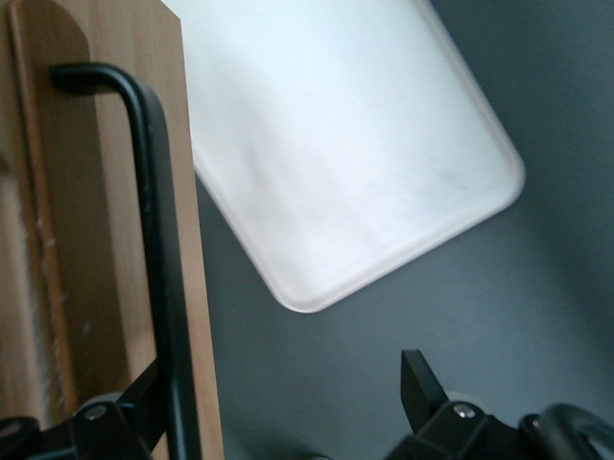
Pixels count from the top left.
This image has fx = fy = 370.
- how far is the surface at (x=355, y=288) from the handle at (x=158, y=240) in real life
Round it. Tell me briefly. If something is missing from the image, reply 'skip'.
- Best guess: 29 centimeters.
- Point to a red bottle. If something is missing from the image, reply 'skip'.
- skip
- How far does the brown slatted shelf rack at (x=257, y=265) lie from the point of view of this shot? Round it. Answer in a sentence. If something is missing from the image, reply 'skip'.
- skip
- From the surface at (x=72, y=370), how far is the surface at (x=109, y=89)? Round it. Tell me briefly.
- Roughly 9 centimeters.
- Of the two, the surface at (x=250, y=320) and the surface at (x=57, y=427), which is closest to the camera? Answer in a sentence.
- The surface at (x=57, y=427) is nearer the lens.
